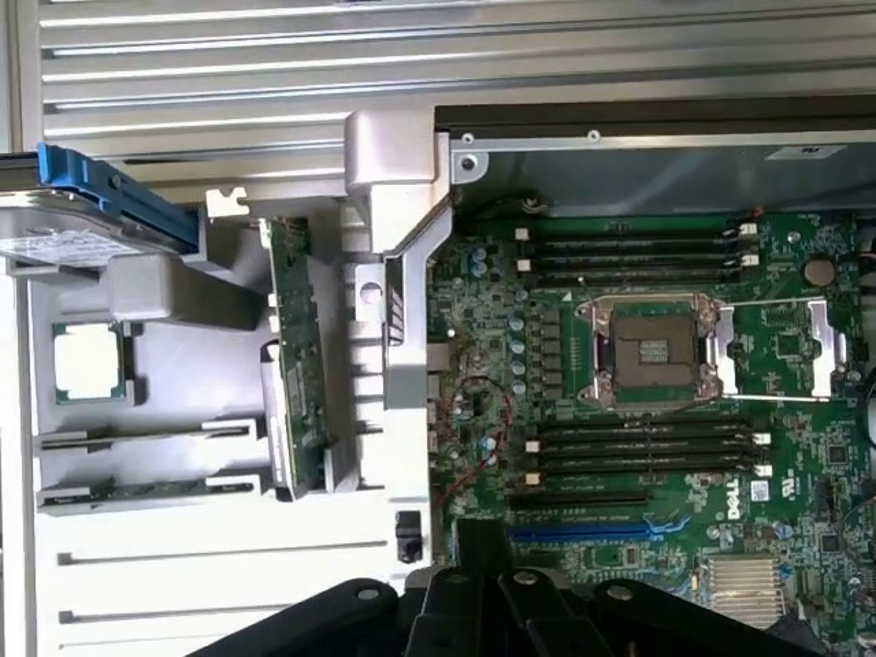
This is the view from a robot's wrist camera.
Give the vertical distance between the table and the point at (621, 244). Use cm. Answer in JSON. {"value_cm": 1.9}
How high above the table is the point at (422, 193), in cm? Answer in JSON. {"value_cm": 16.8}
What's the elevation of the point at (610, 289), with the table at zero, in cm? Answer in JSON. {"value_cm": 1.8}
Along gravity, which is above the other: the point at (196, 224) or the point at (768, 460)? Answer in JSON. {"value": "point at (196, 224)"}
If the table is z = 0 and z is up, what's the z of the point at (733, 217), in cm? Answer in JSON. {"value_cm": 2.6}
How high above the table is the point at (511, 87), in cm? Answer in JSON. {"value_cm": 0.0}
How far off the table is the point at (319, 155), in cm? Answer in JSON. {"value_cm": 0.0}
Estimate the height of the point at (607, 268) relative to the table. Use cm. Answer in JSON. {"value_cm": 1.9}
